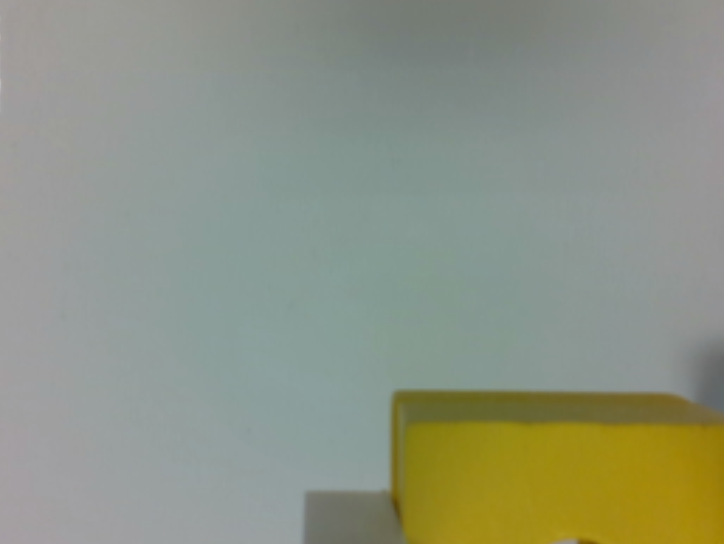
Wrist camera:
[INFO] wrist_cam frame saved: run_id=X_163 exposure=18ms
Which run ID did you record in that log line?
The run ID is X_163.
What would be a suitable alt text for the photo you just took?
A yellow, block-like shape at the lower right in front of a plain, pale surface.
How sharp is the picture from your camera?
Soft and somewhat blurry.
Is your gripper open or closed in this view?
Can't tell from this view.
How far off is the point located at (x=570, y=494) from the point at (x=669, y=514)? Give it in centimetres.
1.3
